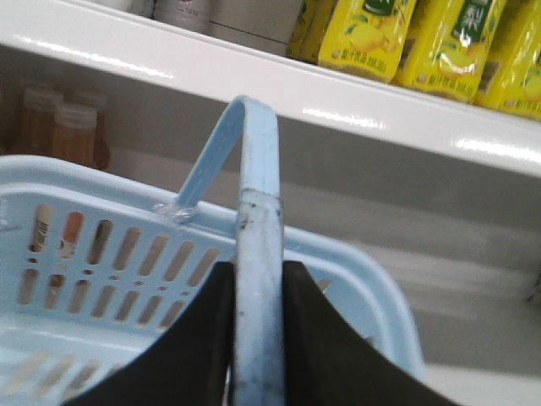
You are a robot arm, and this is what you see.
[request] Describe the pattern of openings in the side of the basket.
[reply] The side of the basket has rows of slanted, elongated slots with rounded ends.
[request] Answer this for the image: pixel column 309, row 371 closer to the camera than pixel column 456, row 99?
[reply] Yes.
[request] Where along the depth axis is pixel column 440, row 313, counting from the camera?
[reply] Looks like 616 mm.
[request] Depth estimate for pixel column 105, row 66, please.
[reply] The depth is 223 mm.
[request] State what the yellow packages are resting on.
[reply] The yellow packages are on a white shelf above the basket.
[request] Need depth of the basket @ column 101, row 279 from the camera.
[reply] Its depth is about 289 mm.
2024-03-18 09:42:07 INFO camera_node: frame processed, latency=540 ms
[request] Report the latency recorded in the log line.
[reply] The recorded latency is 540 ms.
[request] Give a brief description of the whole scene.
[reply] A light blue plastic basket with a raised handle fills much of the view, with dark gripper parts blurred near the bottom. Behind it are white shelves holding yellow packages with fruit pictures and some brownish containers.
